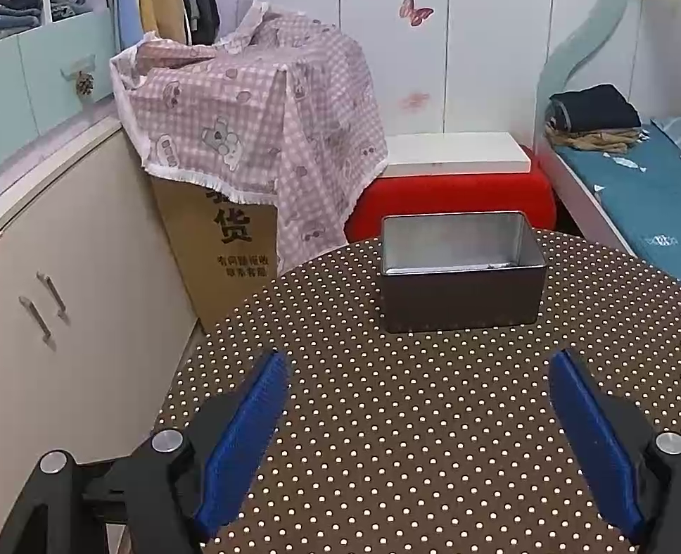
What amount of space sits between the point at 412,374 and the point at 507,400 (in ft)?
0.272

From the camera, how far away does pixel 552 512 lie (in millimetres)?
240

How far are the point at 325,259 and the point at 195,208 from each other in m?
0.739

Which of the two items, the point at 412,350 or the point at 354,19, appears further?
the point at 354,19

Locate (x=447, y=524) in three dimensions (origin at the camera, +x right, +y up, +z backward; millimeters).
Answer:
(63, -166, -251)

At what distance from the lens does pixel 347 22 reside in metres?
1.429

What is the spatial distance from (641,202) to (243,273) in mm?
1186

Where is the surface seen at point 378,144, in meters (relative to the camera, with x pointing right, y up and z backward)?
(0.126, 0.457, -1.459)

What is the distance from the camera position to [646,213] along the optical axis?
986 mm

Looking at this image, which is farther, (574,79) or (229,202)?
(574,79)

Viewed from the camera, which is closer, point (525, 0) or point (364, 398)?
point (364, 398)

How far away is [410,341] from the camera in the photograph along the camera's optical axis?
15.34 inches

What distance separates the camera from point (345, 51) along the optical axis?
124.0cm

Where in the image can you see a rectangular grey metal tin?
(462,269)

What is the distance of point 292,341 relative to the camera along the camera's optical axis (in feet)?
1.340

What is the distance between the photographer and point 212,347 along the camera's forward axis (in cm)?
41.2

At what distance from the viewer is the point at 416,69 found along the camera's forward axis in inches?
59.77

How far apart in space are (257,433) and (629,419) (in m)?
0.082

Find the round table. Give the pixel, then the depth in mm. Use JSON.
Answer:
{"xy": [420, 476], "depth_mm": 283}
